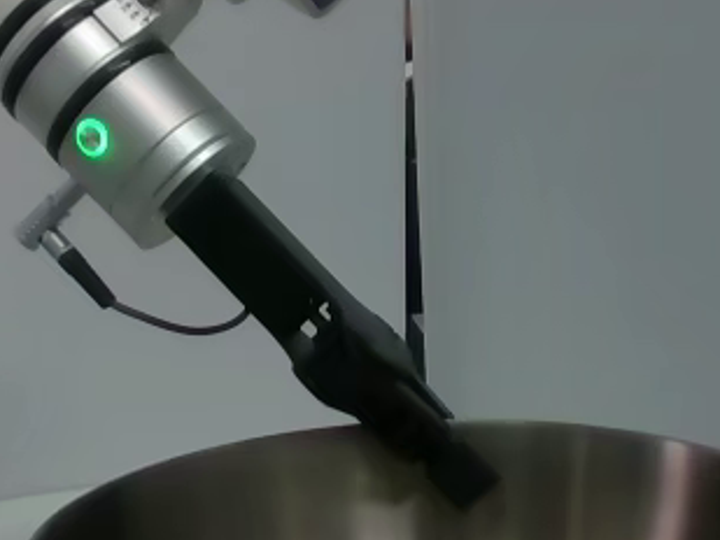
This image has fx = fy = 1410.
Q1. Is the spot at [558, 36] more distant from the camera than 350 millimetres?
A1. yes

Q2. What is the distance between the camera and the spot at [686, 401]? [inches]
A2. ~30.8 inches

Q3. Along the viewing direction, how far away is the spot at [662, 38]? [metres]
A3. ~0.780 metres

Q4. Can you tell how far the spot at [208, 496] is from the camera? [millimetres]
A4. ~483 millimetres

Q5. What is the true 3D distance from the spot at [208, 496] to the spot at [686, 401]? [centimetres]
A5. ~38.0 centimetres

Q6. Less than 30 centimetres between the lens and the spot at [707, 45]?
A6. no

